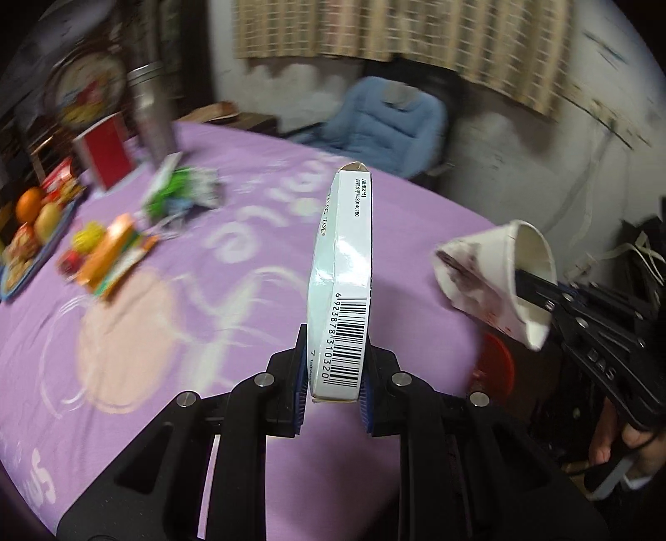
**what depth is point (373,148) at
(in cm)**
83.8

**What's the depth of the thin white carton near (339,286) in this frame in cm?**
9.2

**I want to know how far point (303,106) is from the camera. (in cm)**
112.8

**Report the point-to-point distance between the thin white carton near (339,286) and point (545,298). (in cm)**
13.3

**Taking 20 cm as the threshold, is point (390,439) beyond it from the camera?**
No.

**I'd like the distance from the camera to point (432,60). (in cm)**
63.1

